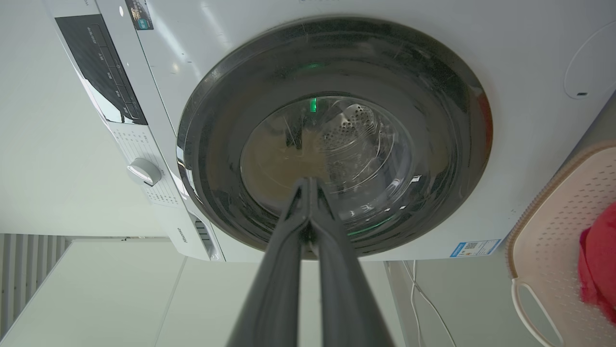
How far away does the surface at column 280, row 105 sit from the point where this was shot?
The camera is 33.3 cm from the surface at column 280, row 105.
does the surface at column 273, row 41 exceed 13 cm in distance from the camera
Yes.
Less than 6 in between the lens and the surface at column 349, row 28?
No.
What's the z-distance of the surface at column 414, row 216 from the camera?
48.9 cm from the camera.
